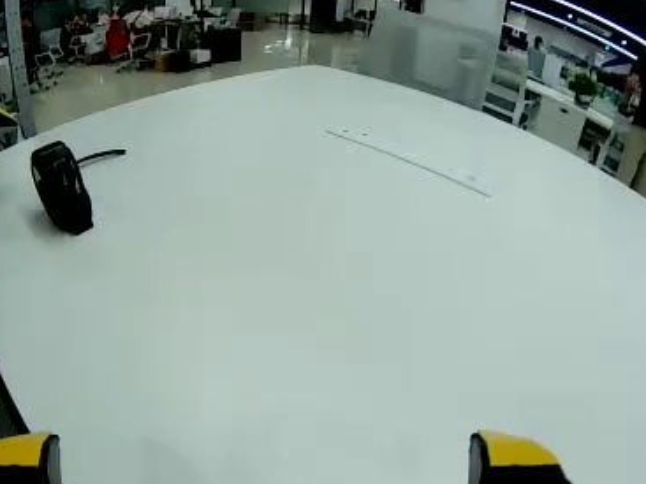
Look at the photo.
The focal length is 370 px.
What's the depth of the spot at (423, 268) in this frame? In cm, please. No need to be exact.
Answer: Somewhere near 36 centimetres.
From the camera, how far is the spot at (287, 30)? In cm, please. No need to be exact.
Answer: About 563 centimetres.
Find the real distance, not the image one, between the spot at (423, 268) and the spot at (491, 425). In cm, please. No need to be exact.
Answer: About 17 centimetres.
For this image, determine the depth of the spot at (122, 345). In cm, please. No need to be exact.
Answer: Around 24 centimetres.
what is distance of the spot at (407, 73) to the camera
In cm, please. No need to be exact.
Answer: Approximately 117 centimetres.
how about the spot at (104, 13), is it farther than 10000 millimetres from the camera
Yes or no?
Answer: no
